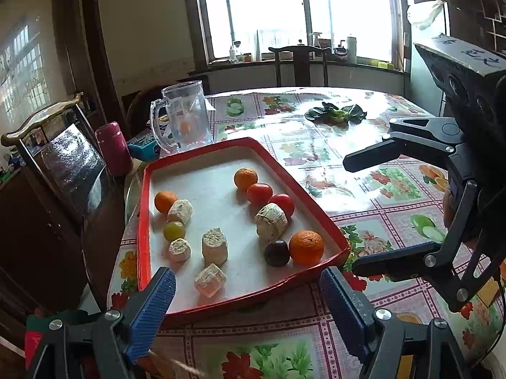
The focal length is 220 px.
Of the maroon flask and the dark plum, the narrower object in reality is the dark plum.
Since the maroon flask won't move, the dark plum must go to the left in the image to meet it.
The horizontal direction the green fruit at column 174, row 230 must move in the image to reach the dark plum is right.
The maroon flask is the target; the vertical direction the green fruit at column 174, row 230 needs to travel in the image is up.
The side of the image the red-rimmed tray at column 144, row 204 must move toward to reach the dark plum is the right.
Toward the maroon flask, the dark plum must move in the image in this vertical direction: up.
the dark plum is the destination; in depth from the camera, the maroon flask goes closer
